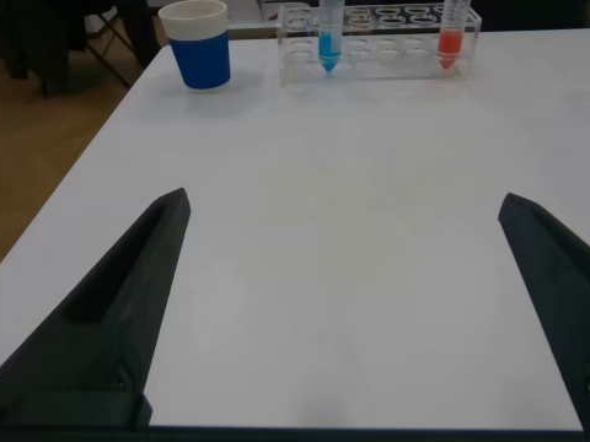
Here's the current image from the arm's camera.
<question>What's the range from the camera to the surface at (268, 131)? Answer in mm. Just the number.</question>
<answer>426</answer>
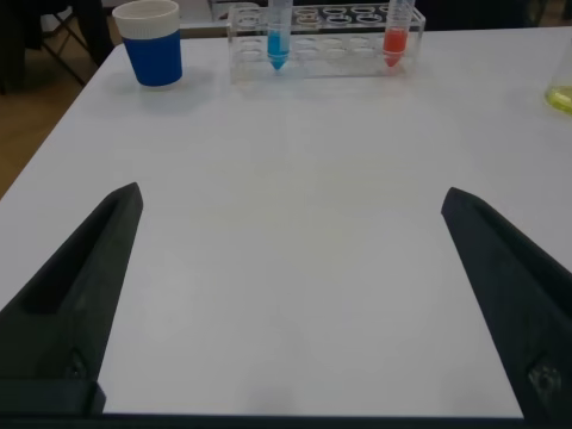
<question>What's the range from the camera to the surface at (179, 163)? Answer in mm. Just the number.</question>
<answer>374</answer>
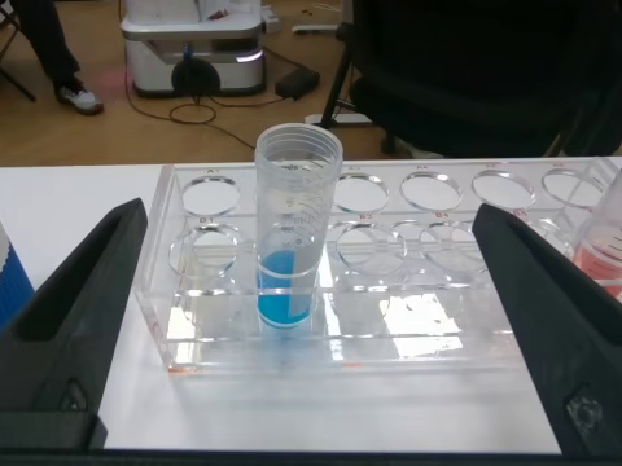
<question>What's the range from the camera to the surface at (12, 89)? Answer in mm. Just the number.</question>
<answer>1787</answer>
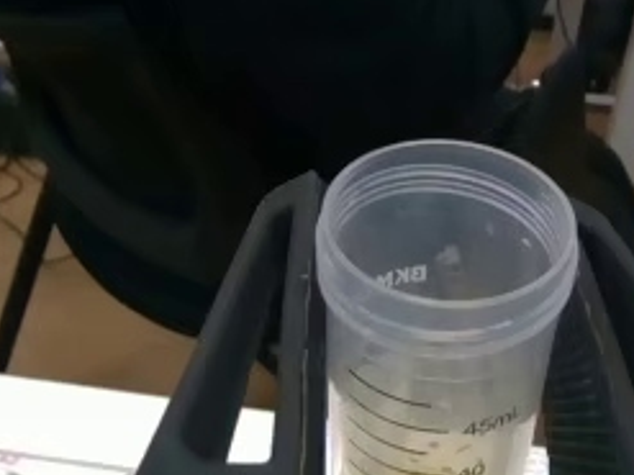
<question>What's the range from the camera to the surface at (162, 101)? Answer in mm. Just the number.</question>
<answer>661</answer>
